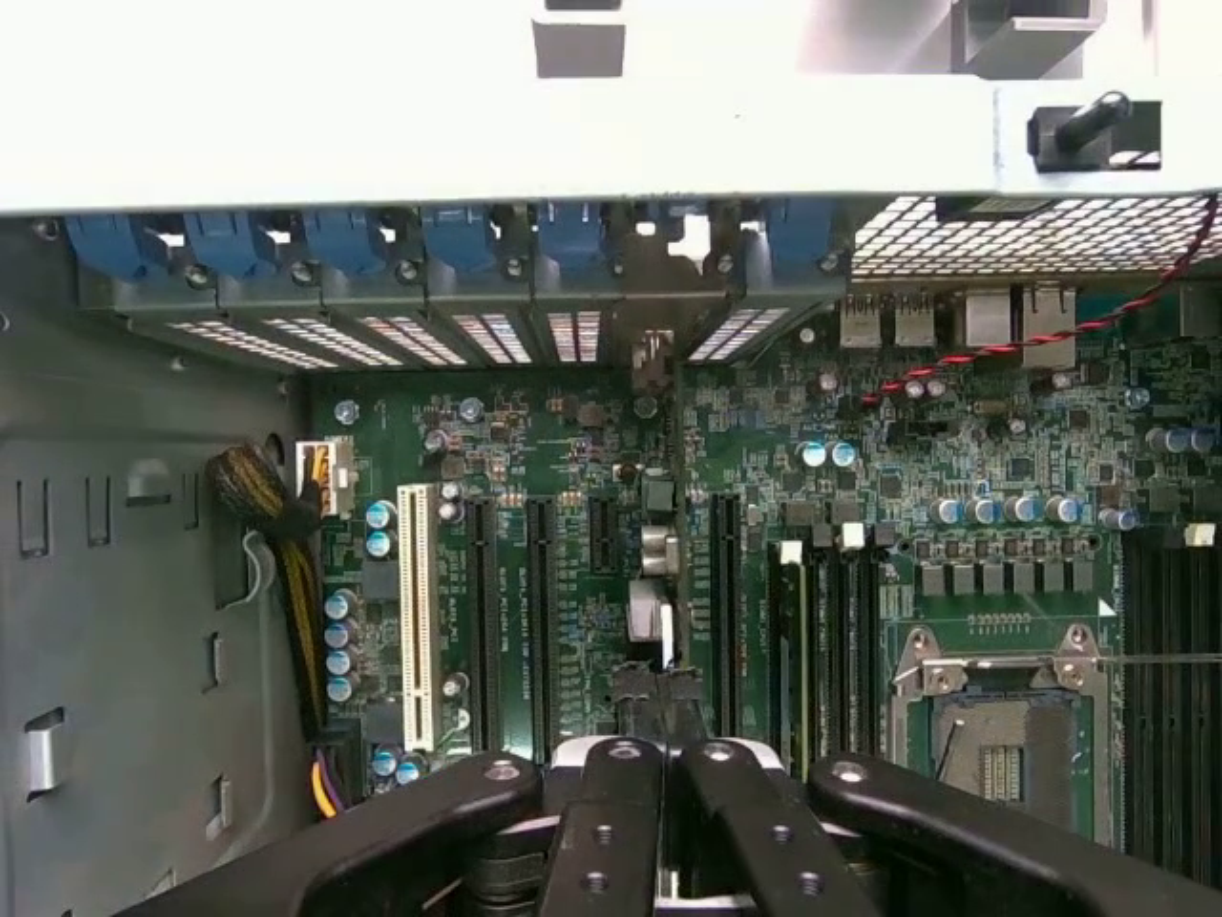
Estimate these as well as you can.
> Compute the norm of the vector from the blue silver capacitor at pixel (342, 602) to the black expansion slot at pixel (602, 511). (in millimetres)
90 mm
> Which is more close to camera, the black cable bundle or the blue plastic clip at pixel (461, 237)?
The blue plastic clip
